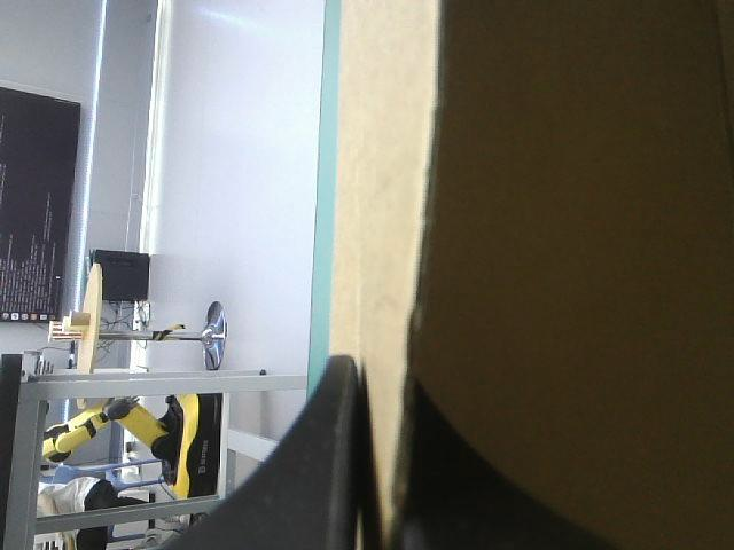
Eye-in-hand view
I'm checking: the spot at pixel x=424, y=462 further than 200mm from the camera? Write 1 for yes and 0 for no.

0

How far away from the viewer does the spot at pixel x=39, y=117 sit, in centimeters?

348.1cm from the camera.

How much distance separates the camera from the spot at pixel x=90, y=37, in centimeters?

The spot at pixel x=90, y=37 sits about 370.0cm away.

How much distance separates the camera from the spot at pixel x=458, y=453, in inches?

Roughly 3.1in.

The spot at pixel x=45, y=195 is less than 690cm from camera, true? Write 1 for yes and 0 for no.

1

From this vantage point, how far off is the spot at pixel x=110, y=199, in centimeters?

Close to 362.3cm.

